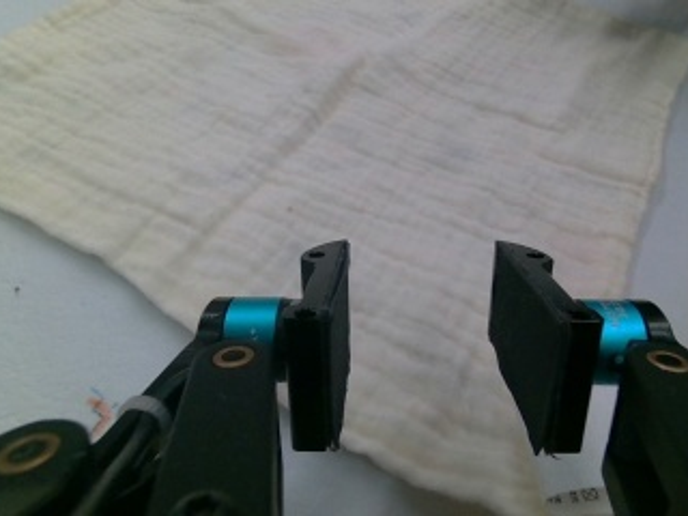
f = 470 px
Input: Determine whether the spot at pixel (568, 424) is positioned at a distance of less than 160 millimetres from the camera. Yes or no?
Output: yes
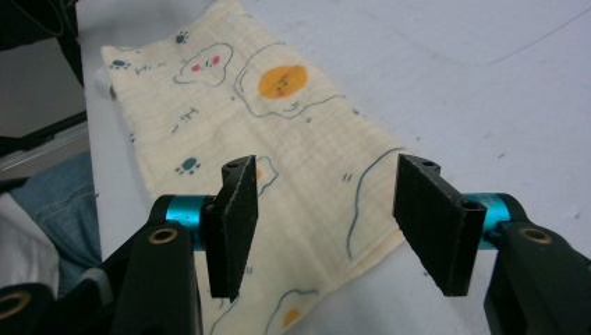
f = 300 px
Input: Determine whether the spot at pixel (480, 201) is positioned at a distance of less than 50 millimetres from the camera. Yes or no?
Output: no
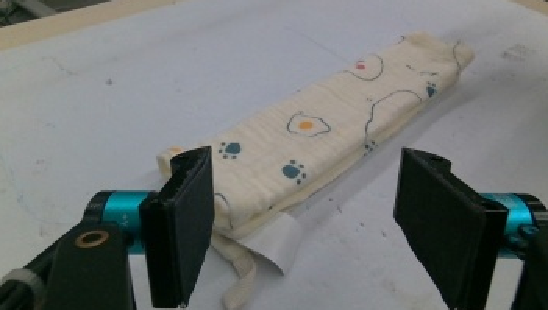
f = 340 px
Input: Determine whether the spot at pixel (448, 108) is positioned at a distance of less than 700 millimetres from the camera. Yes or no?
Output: yes
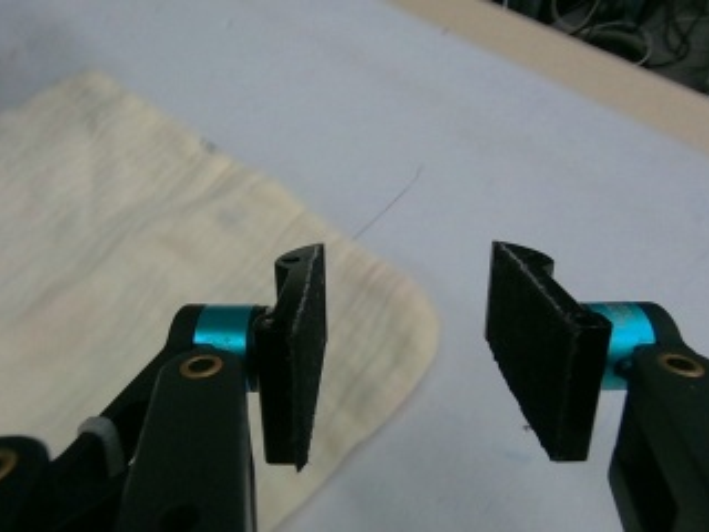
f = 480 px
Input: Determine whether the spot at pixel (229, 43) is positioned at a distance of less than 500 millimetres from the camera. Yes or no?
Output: yes
